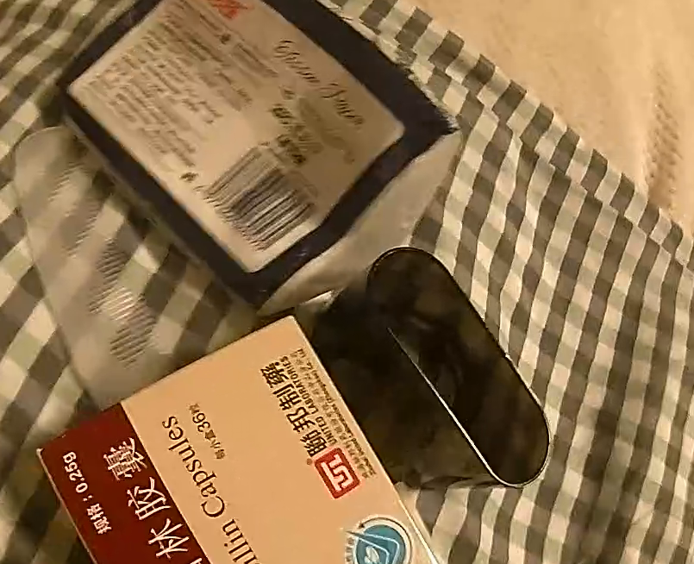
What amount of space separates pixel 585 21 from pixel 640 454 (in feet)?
0.758

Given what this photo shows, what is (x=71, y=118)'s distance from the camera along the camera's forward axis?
0.148 metres

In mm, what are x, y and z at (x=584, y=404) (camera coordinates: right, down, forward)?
(90, 42, 183)

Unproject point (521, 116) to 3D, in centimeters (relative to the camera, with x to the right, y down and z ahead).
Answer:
(7.3, -7.4, 21.3)

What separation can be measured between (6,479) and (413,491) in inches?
4.61

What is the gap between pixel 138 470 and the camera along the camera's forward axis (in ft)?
0.343

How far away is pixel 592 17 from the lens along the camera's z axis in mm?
259

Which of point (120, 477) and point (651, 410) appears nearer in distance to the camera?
point (120, 477)

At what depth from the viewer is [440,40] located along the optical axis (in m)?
0.210

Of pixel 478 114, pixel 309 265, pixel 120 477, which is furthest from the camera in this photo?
pixel 478 114

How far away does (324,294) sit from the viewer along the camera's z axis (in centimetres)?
14.8

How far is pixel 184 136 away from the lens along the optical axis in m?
0.144

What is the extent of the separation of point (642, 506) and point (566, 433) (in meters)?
0.042

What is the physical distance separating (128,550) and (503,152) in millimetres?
189

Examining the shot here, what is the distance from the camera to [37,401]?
123 millimetres

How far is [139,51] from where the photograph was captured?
14.5 centimetres

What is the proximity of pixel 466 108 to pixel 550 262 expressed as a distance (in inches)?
2.71

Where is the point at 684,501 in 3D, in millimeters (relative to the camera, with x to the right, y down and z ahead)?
(137, 78, 168)

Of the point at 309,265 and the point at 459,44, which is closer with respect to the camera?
the point at 309,265

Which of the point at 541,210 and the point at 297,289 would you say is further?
the point at 541,210

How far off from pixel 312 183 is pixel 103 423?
8.0 cm

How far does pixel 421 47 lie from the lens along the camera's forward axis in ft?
0.672

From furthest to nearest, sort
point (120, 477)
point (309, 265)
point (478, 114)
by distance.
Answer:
point (478, 114)
point (309, 265)
point (120, 477)
